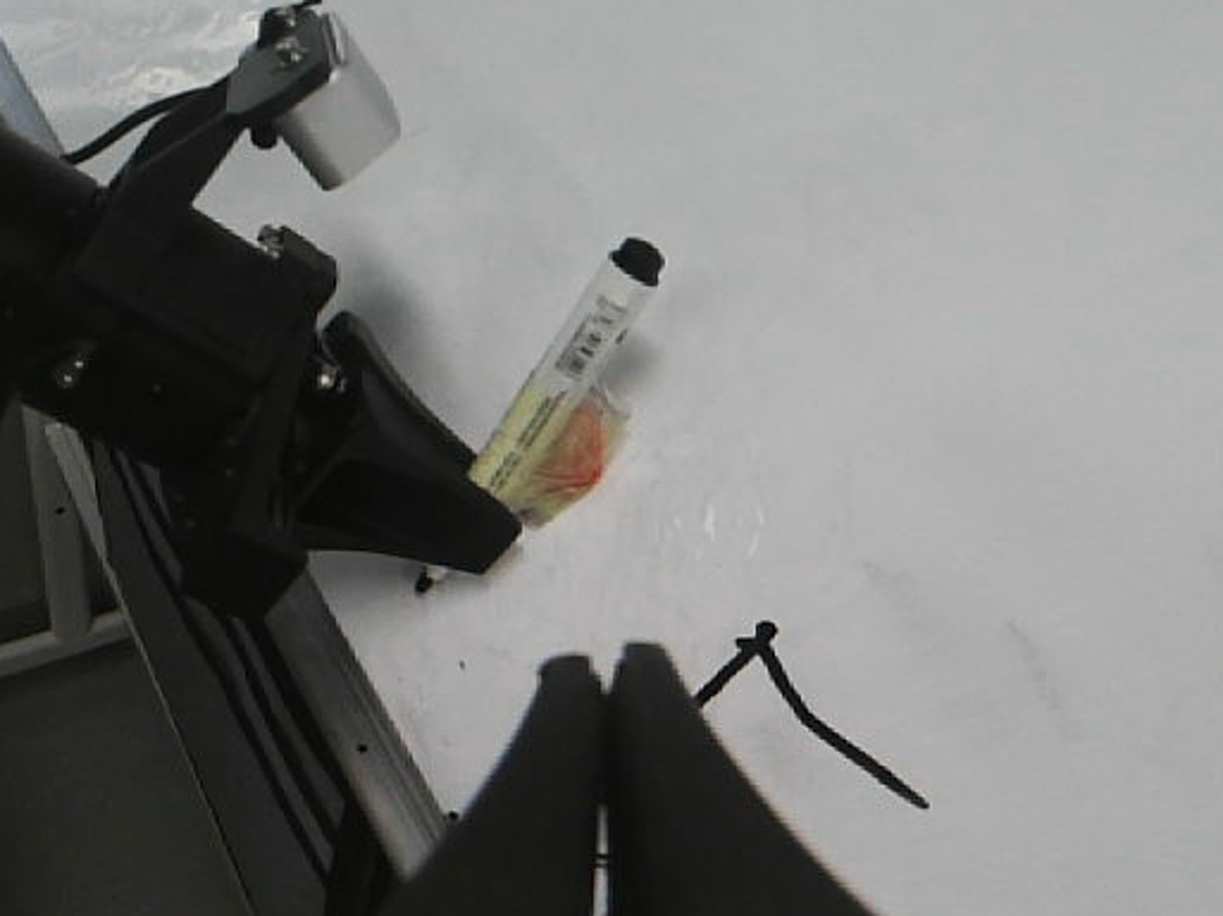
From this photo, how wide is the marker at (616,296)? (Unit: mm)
I'd estimate 17 mm.
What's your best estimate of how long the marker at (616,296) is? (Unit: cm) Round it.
I'd say 9 cm.
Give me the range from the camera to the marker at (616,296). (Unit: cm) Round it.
I'd say 34 cm.
